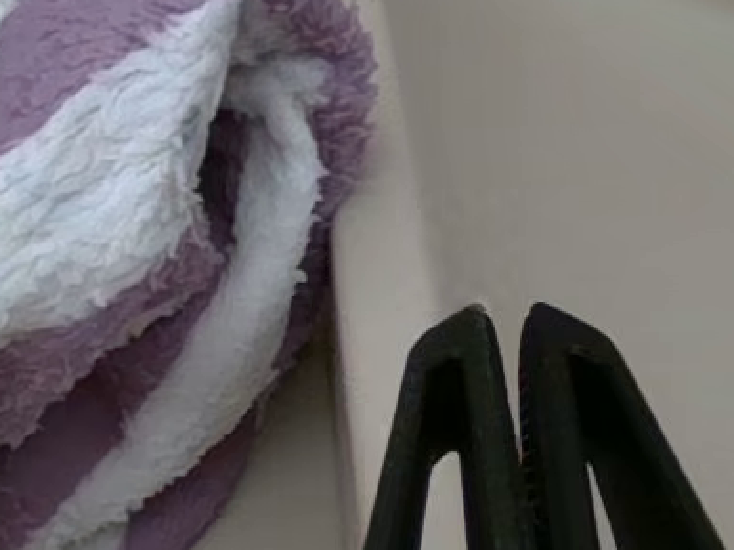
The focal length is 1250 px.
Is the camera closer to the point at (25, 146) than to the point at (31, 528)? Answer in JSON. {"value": true}
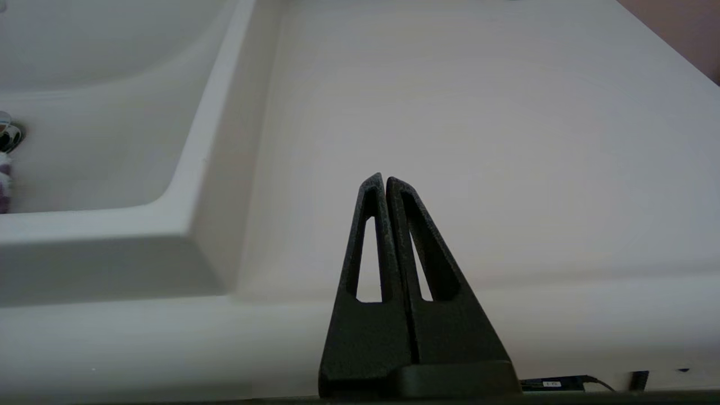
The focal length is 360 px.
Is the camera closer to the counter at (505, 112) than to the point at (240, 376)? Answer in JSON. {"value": false}
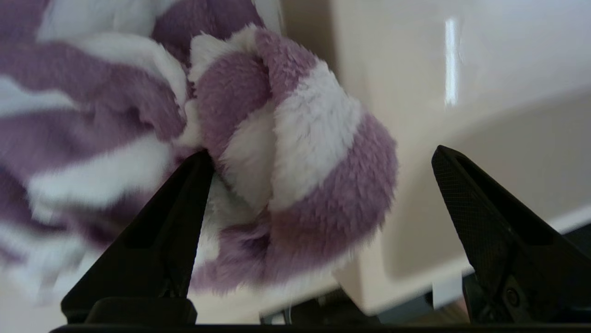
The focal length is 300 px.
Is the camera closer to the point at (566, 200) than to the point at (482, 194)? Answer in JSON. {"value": false}
